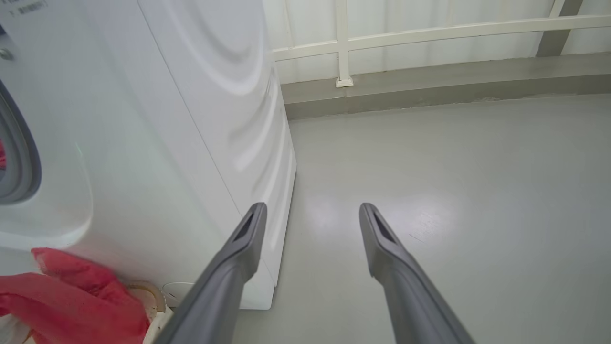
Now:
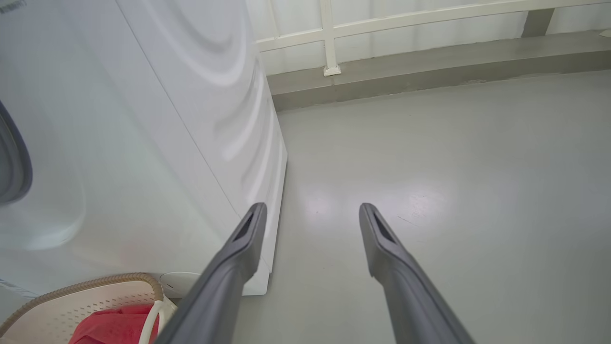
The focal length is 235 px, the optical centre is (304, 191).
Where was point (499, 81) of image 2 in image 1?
[513, 100]
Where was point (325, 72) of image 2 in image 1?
[338, 84]
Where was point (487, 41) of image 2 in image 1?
[501, 59]
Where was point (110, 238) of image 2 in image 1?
[115, 244]
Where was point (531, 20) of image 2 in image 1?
[546, 40]
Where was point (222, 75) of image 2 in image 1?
[238, 83]
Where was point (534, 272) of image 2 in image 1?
[550, 300]
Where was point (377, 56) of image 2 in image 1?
[390, 70]
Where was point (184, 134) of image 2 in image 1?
[198, 142]
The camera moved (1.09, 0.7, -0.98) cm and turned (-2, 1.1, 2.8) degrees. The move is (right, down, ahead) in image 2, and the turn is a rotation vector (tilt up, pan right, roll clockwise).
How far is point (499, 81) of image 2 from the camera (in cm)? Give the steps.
Same point in image 1: (513, 100)
Lens distortion: too large to triangulate
Depth by eye: about 88.0 cm
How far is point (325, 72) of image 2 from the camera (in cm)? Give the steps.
Same point in image 1: (338, 84)
Lens distortion: small
Corrected for the turn = (338, 84) rotated by (2, -1.1, -2.8) degrees = (328, 73)
Disparity in x = 328 - 325 = 3 px, too small to triangulate
Depth by eye: about 104.9 cm
